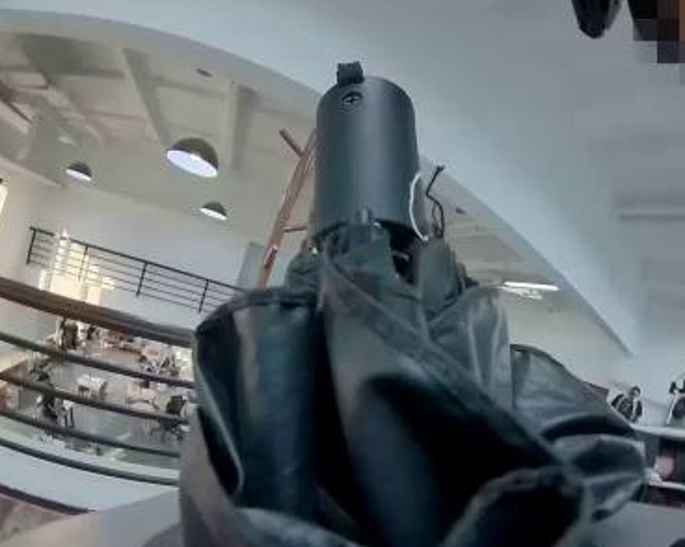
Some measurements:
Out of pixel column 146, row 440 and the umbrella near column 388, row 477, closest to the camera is the umbrella near column 388, row 477.
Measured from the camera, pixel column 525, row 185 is two hundred seven centimetres away.
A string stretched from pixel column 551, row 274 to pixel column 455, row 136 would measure one hundred seventy-six centimetres.
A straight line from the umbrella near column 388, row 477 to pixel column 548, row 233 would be two hundred eighty-seven centimetres long.
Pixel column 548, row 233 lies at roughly two hundred twenty-one centimetres from the camera.
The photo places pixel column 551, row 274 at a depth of two hundred forty-three centimetres.
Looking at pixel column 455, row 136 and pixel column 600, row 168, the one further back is pixel column 600, row 168.
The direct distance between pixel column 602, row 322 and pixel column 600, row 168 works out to two hundred ten centimetres.
